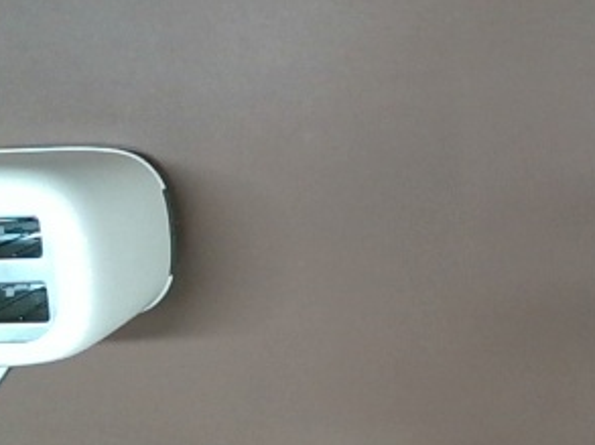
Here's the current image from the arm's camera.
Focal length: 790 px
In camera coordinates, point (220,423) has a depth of 68 cm.
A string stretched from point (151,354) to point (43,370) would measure 10 cm.
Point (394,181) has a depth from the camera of 63 cm.
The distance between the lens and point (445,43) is 60 cm.
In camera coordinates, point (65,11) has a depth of 65 cm.
